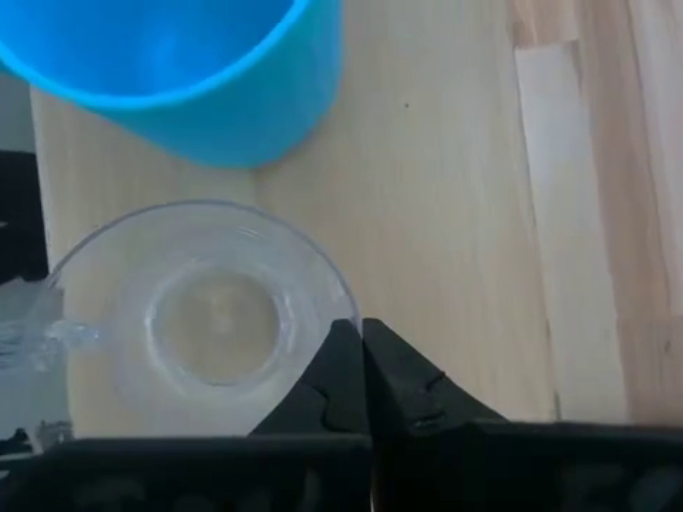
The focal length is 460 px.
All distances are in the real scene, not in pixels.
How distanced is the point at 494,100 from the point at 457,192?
0.037 m

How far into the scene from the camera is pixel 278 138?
0.147 meters

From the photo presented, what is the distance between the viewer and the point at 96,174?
0.181 metres

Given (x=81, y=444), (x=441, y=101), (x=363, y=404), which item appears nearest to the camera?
(x=81, y=444)

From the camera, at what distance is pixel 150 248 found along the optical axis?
0.183 meters

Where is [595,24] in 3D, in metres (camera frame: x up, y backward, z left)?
(0.155, -0.323, -0.169)

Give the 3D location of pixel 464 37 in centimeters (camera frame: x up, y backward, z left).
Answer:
(8.2, -17.8, -4.6)

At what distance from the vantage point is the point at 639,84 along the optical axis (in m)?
0.323

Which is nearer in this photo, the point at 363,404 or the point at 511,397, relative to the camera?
the point at 363,404

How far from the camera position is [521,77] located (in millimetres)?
324

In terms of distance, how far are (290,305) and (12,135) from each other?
1274mm

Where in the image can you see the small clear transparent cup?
(205, 313)

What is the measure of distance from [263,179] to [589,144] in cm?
24.8

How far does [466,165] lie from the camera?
178mm

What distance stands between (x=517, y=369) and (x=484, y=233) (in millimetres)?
52

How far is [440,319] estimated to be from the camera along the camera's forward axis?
179 millimetres

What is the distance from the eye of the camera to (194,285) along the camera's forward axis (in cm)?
18.4

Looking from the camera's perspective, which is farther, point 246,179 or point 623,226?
point 623,226
